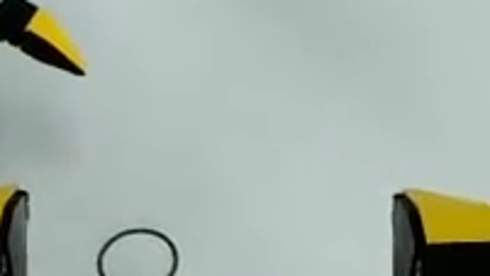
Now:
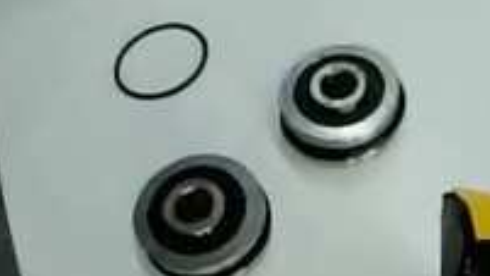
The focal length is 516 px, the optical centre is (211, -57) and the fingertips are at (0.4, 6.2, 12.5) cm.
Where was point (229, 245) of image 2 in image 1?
out of view
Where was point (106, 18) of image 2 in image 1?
[92, 207]
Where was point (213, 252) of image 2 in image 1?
out of view
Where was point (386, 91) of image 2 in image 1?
out of view
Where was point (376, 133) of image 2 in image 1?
out of view
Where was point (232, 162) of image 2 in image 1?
out of view
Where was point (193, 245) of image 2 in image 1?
out of view
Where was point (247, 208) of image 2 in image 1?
out of view
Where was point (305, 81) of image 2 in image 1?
out of view
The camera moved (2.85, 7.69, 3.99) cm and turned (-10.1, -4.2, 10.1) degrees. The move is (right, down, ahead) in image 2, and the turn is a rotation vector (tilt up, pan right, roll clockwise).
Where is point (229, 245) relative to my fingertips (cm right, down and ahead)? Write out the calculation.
In image 1: out of view, so can't triangulate
Estimated depth ≈ 13.2 cm
Right of the camera ≈ 0.5 cm
Down from the camera ≈ 8.8 cm
Offset = (right, down, depth) - fingertips = (0.5, 8.8, 13.2) - (0.4, 6.2, 12.5) = (0.1, 2.6, 0.7) cm
Would the fingertips close on that exact spot? no
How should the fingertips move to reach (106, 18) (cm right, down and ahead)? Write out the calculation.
In image 1: (92, 207)
Lens distortion: too large to triangulate
Estimated depth ≈ 25.9 cm
Right of the camera = (x - centre x) * depth / focal length = (106 - 211) * 25.9 / 516 = -5.3 cm
Down from the camera = (y - centre y) * depth / focal length = (18 - (-57)) * 25.9 / 516 = 3.8 cm
Offset = (right, down, depth) - fingertips = (-5.3, 3.8, 25.9) - (0.4, 6.2, 12.5) = (-5.7, -2.4, 13.4) cm
Would the fingertips close on that exact spot? no
